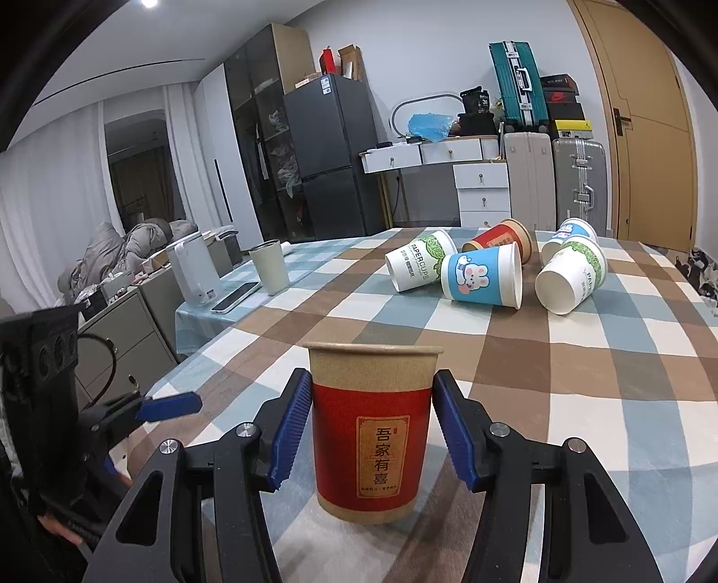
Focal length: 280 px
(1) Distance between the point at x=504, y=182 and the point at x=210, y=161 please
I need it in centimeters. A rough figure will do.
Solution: 323 centimeters.
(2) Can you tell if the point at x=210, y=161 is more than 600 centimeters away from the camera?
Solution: Nope.
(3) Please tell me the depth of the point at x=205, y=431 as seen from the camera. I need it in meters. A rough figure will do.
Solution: 0.20 meters.
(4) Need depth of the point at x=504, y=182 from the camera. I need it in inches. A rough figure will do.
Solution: 58 inches.
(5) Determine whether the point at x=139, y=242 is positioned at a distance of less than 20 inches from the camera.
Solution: Nope.
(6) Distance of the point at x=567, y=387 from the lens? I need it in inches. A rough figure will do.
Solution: 7 inches.
